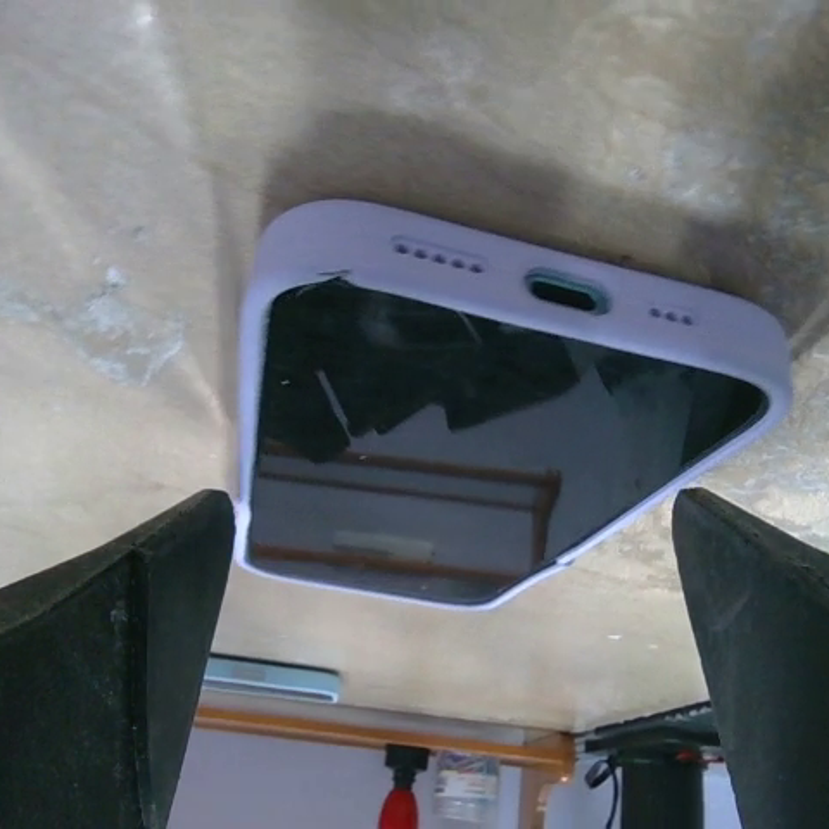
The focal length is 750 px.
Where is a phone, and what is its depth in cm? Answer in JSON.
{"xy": [499, 387], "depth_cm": 11.2}
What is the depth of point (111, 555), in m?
0.105
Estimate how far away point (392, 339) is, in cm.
10.3
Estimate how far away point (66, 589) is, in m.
0.092
